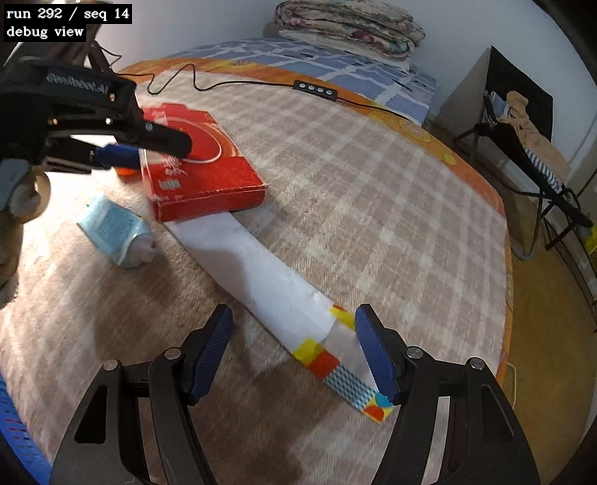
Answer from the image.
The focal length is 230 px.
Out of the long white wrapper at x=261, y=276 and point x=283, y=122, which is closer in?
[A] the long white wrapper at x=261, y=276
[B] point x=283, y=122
A
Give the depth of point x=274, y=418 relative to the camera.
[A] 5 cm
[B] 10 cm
B
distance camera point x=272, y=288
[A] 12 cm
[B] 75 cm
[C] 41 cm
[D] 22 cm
A
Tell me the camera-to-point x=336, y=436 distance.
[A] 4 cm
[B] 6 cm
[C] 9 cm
C
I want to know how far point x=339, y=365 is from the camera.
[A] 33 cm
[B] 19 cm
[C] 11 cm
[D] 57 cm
C
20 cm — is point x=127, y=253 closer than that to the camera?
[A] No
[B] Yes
B
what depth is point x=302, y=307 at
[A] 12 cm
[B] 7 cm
A
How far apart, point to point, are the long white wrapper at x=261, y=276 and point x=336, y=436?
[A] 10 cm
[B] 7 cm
A
